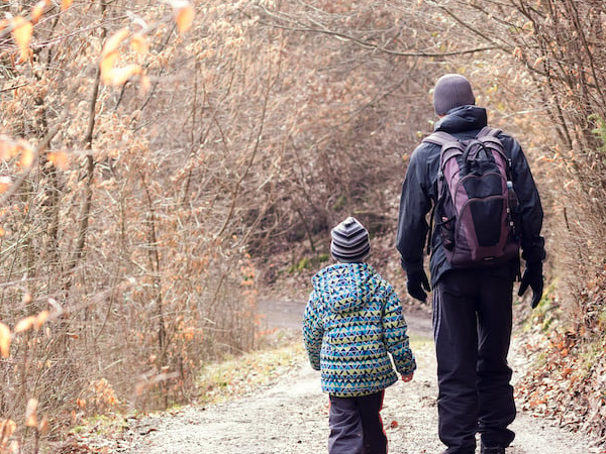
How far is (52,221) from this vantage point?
18454mm

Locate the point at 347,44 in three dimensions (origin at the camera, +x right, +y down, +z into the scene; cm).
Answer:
(105, -427, 4974)

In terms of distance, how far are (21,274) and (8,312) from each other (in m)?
1.10

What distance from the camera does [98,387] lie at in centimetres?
1979

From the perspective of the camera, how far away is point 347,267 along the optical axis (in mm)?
13290

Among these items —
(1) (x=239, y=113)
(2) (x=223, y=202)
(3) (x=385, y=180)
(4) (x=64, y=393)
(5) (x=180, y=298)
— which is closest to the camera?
(4) (x=64, y=393)

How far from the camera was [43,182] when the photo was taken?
615 inches

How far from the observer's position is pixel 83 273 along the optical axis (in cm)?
2060

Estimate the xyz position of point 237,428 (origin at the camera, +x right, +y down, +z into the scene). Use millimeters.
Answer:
(-616, 1907, 20031)

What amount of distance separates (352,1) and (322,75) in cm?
623

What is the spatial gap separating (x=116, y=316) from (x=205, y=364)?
37.5ft

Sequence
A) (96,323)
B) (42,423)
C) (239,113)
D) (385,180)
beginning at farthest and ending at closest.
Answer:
(385,180) → (239,113) → (96,323) → (42,423)

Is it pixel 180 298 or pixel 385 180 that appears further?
pixel 385 180

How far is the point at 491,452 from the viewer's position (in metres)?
13.2

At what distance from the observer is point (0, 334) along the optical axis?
18.4 ft

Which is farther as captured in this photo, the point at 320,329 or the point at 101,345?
the point at 101,345

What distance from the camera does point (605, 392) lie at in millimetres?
17847

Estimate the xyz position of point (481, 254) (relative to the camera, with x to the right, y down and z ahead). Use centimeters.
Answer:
(101, 16, 1199)

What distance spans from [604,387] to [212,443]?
3436 mm

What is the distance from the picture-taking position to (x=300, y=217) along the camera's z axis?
65889 mm

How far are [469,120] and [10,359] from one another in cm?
308

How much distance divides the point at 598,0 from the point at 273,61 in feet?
50.5

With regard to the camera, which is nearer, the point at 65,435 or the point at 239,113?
the point at 65,435
